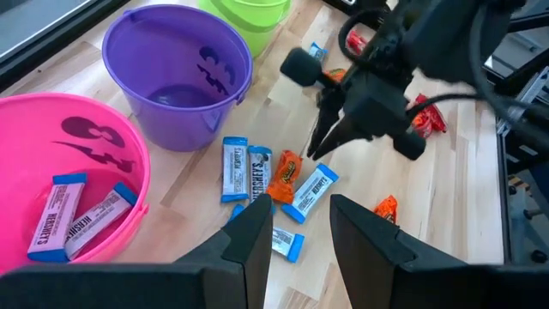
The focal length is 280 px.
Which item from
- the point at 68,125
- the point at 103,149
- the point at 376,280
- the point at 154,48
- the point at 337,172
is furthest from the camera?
the point at 337,172

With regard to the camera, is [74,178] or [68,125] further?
[74,178]

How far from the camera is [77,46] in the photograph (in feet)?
1.254

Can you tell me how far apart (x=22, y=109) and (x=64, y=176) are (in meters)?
0.094

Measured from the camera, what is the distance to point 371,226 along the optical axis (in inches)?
3.01

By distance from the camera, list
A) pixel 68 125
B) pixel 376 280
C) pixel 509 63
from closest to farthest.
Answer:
pixel 376 280 → pixel 68 125 → pixel 509 63

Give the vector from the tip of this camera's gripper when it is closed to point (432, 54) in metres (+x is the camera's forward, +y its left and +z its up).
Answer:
(0.098, -0.107, 0.096)

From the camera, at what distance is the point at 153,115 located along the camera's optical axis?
273 mm

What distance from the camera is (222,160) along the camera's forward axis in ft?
1.210

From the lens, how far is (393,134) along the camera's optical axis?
0.258 metres

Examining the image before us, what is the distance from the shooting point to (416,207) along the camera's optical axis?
16.93 inches

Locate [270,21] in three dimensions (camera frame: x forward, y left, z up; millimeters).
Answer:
(389, 9, 191)

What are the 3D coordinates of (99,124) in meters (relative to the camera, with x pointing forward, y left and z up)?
(0.254, 0.163, 0.030)

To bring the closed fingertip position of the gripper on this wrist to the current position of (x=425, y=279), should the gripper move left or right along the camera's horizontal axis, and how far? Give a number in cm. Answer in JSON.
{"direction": "right", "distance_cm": 1.6}

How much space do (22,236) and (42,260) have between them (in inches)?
1.55

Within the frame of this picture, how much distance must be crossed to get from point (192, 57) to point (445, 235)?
0.451 metres

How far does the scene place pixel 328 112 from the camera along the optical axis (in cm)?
31.3

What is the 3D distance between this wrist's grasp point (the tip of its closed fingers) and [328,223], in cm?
28.0

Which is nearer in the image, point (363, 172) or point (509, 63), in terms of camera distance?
point (363, 172)

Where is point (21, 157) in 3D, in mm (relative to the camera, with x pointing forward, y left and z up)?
(252, 234, 0)

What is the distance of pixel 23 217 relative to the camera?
27.5 cm

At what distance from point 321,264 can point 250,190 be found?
0.421ft

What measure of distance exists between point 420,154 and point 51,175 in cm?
40.0

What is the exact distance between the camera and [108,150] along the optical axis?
0.287 meters

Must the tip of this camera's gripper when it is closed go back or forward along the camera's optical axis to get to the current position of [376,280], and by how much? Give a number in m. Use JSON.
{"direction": "back", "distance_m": 0.042}

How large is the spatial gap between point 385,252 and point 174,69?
1.242ft

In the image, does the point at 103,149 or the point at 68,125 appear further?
the point at 103,149
